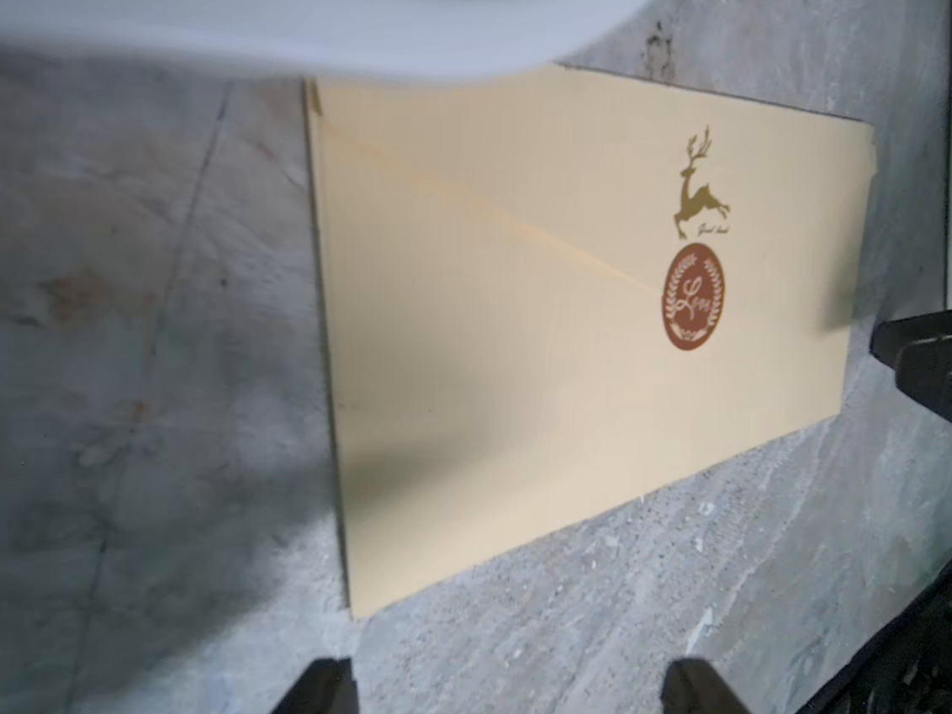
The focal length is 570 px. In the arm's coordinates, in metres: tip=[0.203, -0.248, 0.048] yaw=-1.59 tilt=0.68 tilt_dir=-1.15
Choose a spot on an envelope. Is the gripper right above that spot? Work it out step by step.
Envelope: at (589, 244)
Spot straight below the gripper: (398, 567)
Gap right in the picture ≈ 0.055 m
Gap up in the picture ≈ 0.067 m
Picture right, in the arm's axes = (cos(yaw), sin(yaw)) = (cos(-1.59), sin(-1.59)) = (-0.019, -1.000)
Picture up, in the arm's axes = (-sin(yaw), cos(yaw)) = (1.000, -0.019)
Move = gap right × picture right + gap up × picture up = 0.055 × (-0.019, -1.000) + 0.067 × (1.000, -0.019) = (0.066, -0.056) m
New position = tip + move = (0.203, -0.248) + (0.066, -0.056) = (0.269, -0.304) m
Length of the move = √(0.066² + (-0.056)²) = 0.087 m
Lined up (within 0.02 m)? 0.087 ≥ 0.02, so no
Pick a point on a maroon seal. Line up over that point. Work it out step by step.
Maroon seal: at (695, 282)
Spot straight below the gripper: (398, 567)
Gap right in the picture ≈ 0.101 m
Gap up in the picture ≈ 0.056 m
Picture right, in the arm's axes = (cos(yaw), sin(yaw)) = (cos(-1.59), sin(-1.59)) = (-0.019, -1.000)
Picture up, in the arm's axes = (-sin(yaw), cos(yaw)) = (1.000, -0.019)
Move = gap right × picture right + gap up × picture up = 0.101 × (-0.019, -1.000) + 0.056 × (1.000, -0.019) = (0.054, -0.102) m
New position = tip + move = (0.203, -0.248) + (0.054, -0.102) = (0.257, -0.350) m
Length of the move = √(0.054² + (-0.102)²) = 0.115 m
Lined up before the move (within 0.02 m)? 0.115 ≥ 0.02, so no
